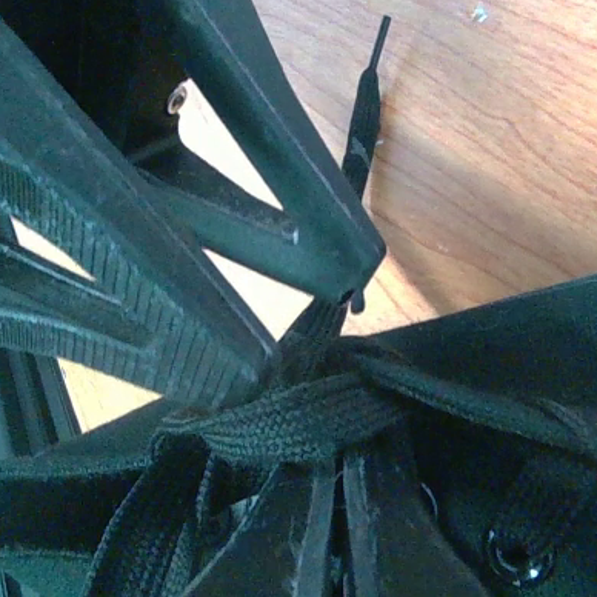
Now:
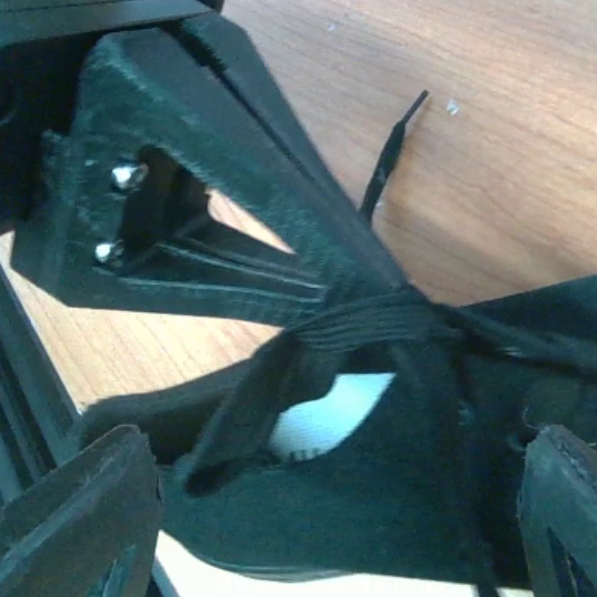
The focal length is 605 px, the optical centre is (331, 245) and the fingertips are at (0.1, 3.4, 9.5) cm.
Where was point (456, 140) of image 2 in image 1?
[480, 57]
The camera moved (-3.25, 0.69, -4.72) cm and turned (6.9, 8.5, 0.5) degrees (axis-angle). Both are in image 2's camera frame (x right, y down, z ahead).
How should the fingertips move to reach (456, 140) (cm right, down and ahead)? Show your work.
Match in image 1: (480, 57)
Lens distortion: small
Corrected for the turn = (480, 57) rotated by (-6.9, -8.5, -0.5) degrees = (383, 137)
Parallax in x = 383 - 456 = -73 px
Pixels from centre = 383 - 331 = 52 px
Depth = (focal length * move right - pixels from centre * move ahead) / parallax = (605 * (-3.25) - 52 * (-4.72)) / (-73) = (-1966.25 - (-245.44)) / (-73) = -1720.81 / (-73) = 23.6 cm
Right of the camera = (x - centre x) * depth / focal length = (456 - 331) * 23.6 / 605 = 4.9 cm
Down from the camera = (y - centre y) * depth / focal length = (140 - 245) * 23.6 / 605 = -4.1 cm
From the fingertips = (right, down, depth) - fingertips = (4.9, -4.1, 23.6) - (0.1, 3.4, 9.5) = (4.8, -7.5, 14.1) cm
Between the fingers? no
